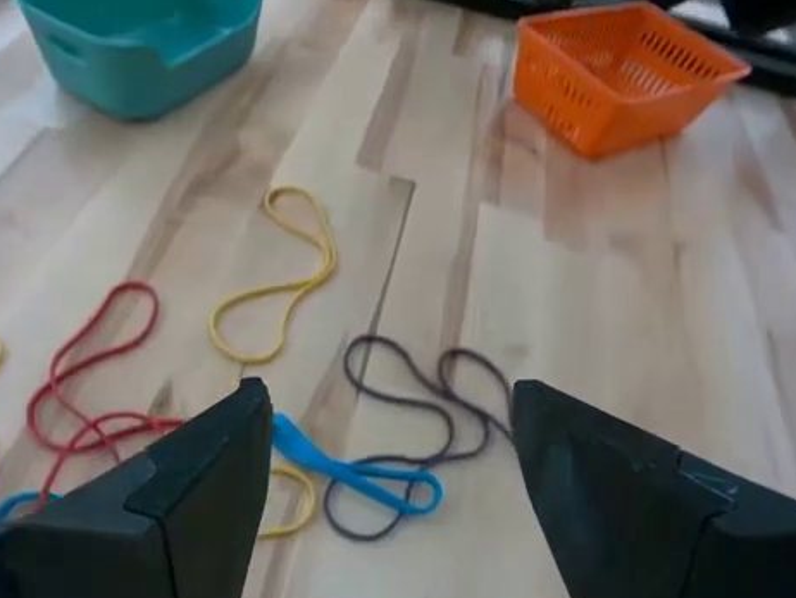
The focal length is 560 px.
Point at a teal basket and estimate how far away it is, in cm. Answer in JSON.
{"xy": [142, 47], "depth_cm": 31.7}
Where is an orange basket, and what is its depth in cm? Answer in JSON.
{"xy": [621, 73], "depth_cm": 49.4}
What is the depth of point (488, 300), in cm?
31.5
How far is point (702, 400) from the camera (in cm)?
29.4
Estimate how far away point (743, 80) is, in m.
0.531
